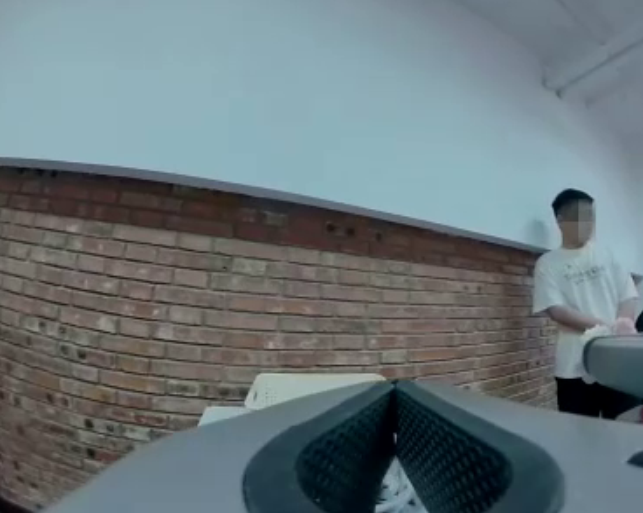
pixel (214, 400) range from camera	797 mm
pixel (444, 253) range from camera	1038 mm
pixel (631, 224) range from camera	1363 mm
pixel (276, 238) range from camera	917 mm
pixel (491, 383) range from camera	986 mm
